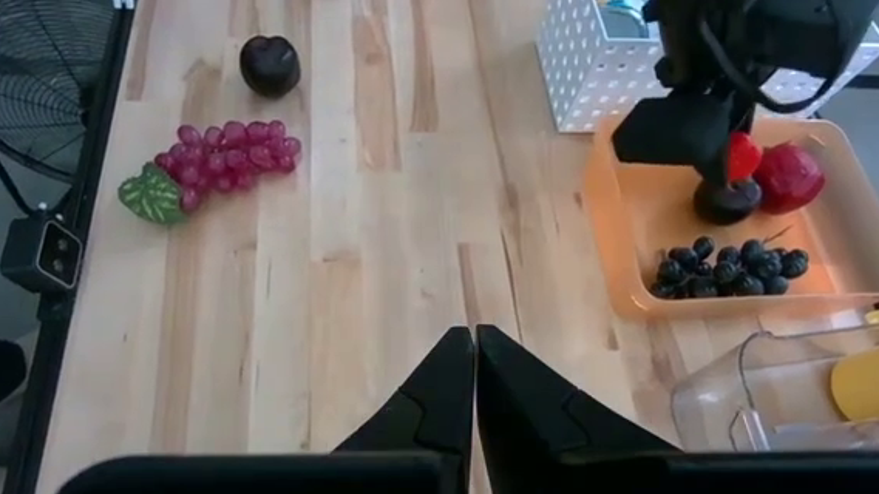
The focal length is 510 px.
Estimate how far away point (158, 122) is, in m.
0.483
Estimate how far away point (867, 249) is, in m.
0.470
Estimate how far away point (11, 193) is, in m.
1.265
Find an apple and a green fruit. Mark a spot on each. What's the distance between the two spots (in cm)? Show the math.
Apple: pixel (788, 176), depth: about 47.2 cm
Green fruit: pixel (150, 192), depth: about 40.5 cm
Difference across the image: about 56.5 cm
Depth difference = 47.2 - 40.5 = 6.7 cm
Distance = sqrt(difference across the image^2 + depth difference^2) = sqrt(56.5^2 + 6.7^2) = 56.9 cm
